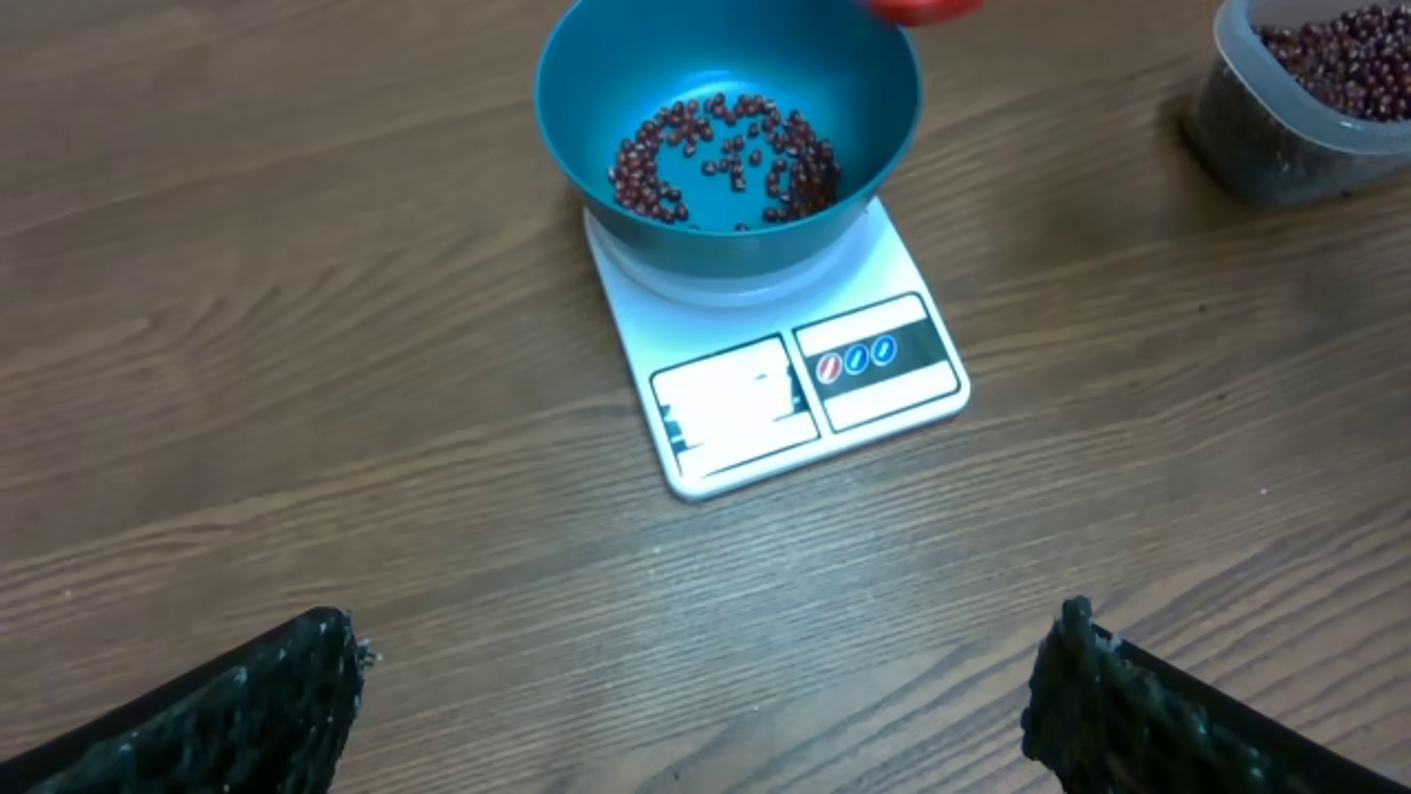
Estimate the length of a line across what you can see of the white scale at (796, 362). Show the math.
Physical size ~ 15.0 cm
Edges: (629, 360), (913, 265)
Apparent size = sqrt((913 - 629)**2 + (360 - 265)**2) = 299 px
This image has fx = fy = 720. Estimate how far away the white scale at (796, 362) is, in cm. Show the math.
Depth = focal length * physical size / apparent size = 720 * 15.0 / 299 = 36.1 cm
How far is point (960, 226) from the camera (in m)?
0.40
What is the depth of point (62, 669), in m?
0.31
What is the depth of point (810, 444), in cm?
33.3
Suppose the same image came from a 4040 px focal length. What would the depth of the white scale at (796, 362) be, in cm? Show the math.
Depth = focal length * physical size / apparent size = 4040 * 15.0 / 299 = 202.7 cm
